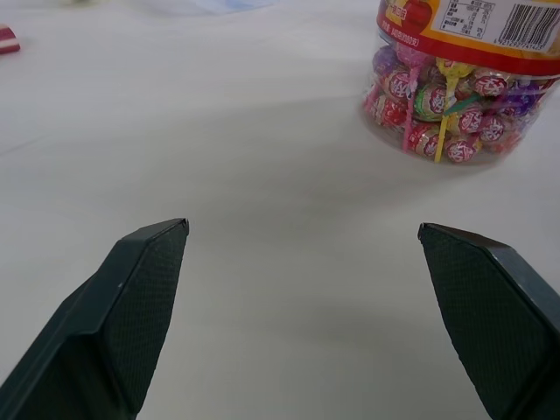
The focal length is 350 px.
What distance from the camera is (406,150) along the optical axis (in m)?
0.256

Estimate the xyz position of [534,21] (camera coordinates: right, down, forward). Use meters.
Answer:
(0.131, -0.098, 0.175)

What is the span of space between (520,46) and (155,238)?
0.706 feet

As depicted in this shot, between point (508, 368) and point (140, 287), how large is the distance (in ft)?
0.237

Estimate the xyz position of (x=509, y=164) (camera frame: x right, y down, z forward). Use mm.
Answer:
(174, -36, 258)

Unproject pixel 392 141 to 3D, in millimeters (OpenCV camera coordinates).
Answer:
(86, -54, 263)

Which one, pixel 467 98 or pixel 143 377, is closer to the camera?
pixel 143 377

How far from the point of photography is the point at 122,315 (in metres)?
0.062

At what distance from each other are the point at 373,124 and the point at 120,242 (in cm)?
24.3

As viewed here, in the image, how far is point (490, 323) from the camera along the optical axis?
69 millimetres

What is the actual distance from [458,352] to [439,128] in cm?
18.8

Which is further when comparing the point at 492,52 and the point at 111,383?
the point at 492,52

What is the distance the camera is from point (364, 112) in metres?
0.297

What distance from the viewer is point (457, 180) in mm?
239

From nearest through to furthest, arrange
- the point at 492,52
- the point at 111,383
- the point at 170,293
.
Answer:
the point at 111,383 < the point at 170,293 < the point at 492,52

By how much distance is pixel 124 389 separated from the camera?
63 mm

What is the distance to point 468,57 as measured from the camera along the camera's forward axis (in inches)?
7.80

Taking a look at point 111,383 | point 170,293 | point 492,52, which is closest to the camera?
point 111,383

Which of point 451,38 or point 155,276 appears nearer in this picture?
point 155,276

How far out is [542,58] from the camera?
0.188 meters

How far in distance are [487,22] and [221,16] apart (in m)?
0.376

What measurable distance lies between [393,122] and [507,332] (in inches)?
8.41

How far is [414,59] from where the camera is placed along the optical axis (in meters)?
0.218
